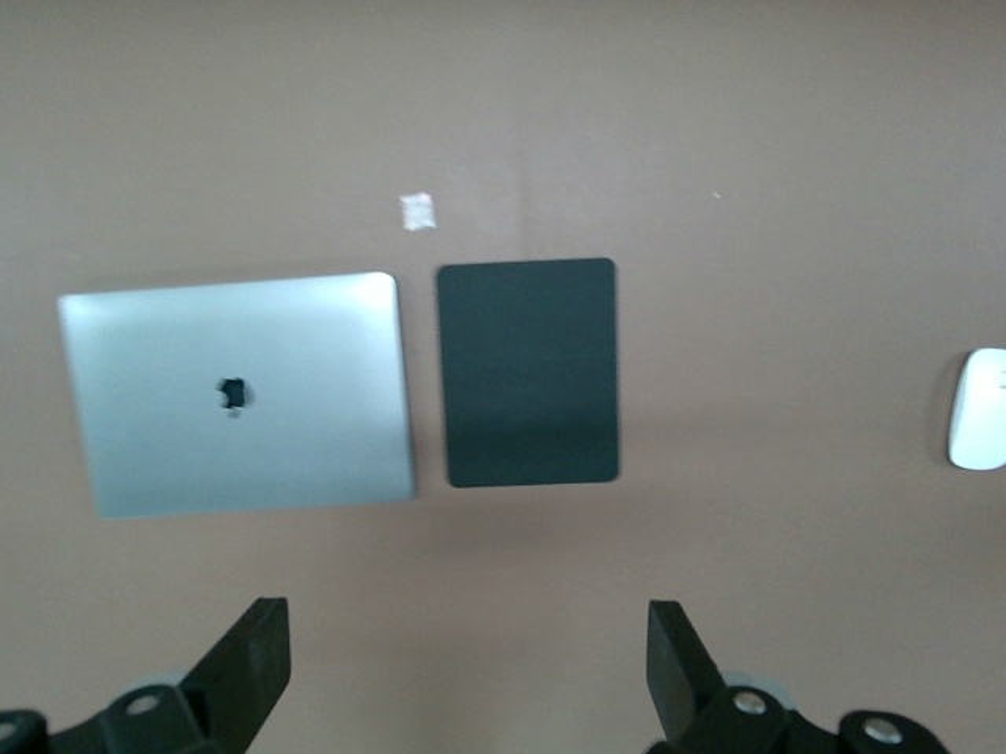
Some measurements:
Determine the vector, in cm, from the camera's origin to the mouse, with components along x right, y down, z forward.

42.7, 1.9, 54.6

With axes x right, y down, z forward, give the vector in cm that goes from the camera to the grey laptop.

-25.0, 1.2, 55.9

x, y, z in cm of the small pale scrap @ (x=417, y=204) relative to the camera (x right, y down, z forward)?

-8.1, -15.9, 54.1

